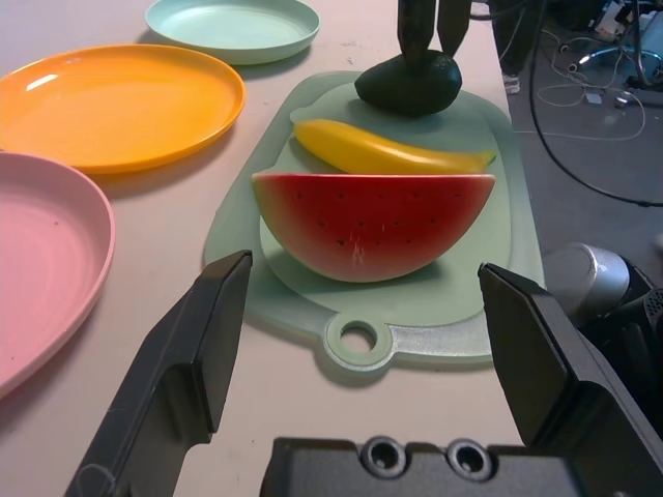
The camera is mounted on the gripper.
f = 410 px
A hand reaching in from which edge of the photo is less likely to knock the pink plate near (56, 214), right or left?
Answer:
Right.
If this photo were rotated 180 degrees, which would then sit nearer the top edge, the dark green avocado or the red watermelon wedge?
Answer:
The red watermelon wedge.
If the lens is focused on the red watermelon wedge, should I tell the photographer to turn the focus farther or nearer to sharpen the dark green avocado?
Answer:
Farther.
